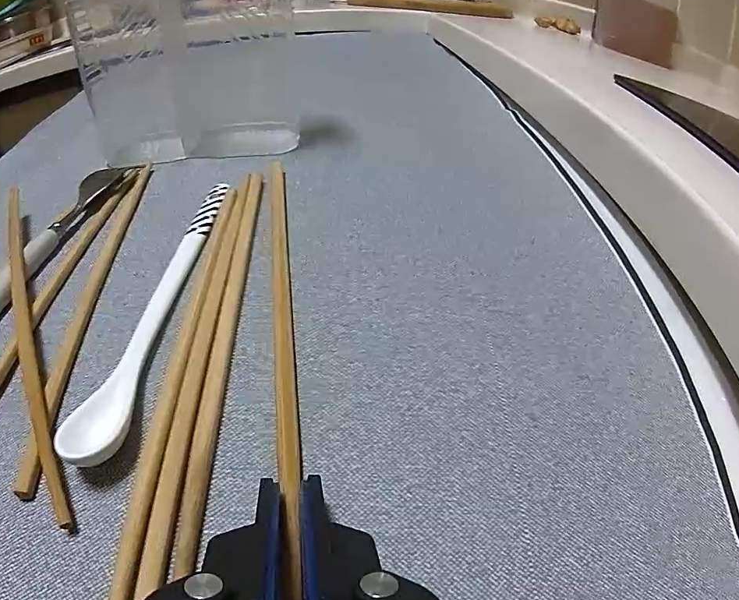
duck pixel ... Not in frame
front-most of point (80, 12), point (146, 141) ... Point (80, 12)
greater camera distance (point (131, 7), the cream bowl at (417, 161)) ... Can't see any cream bowl
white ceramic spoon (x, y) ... (125, 375)
